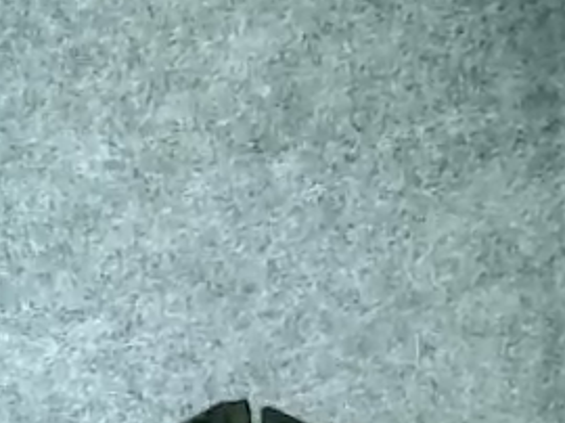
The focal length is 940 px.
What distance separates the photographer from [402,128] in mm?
213

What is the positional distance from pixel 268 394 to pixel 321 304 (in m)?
0.028

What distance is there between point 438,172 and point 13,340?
0.407 ft

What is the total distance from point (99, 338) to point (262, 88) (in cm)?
7.9

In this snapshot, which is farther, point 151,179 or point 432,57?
point 151,179

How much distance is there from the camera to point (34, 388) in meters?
0.256

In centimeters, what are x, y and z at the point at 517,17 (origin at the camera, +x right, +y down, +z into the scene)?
(5.0, -4.1, 20.3)

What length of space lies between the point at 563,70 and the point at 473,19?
0.022 meters

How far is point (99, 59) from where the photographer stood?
236 millimetres

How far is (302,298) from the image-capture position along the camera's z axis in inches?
8.91

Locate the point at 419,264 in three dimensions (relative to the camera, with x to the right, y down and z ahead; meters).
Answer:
(0.032, 0.012, 0.216)

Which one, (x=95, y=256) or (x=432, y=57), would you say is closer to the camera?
(x=432, y=57)

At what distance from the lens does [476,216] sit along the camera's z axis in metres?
0.210

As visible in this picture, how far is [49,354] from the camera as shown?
0.828 ft

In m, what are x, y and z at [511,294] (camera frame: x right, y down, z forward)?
(0.051, 0.019, 0.210)

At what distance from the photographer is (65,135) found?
24.2 cm

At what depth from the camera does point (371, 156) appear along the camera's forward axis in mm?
216

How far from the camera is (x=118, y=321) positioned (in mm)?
244

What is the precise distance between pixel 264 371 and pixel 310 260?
1.22 inches

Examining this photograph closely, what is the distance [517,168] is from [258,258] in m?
0.065
